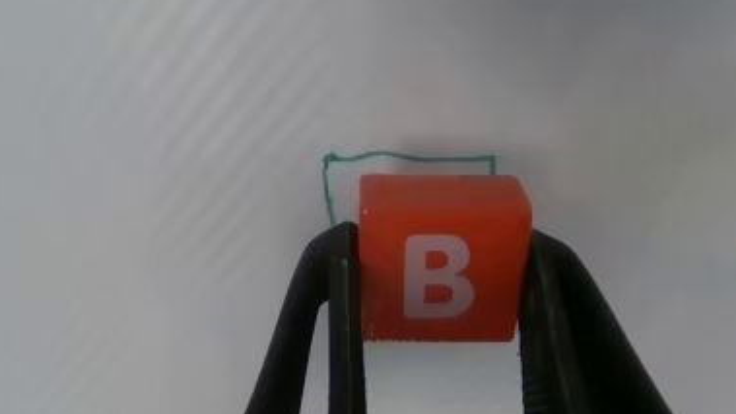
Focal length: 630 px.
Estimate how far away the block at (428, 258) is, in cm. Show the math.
Actual size: about 3.1 cm
Endpoints: (360, 258), (525, 258)
Size in pixels = 525 - 360 = 165 px
Distance from the camera = focal length * actual size / size in pixels = 630 * 3.1 / 165 = 11.8 cm
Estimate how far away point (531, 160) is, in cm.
14.7
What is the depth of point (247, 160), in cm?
14.6
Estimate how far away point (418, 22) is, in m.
0.131
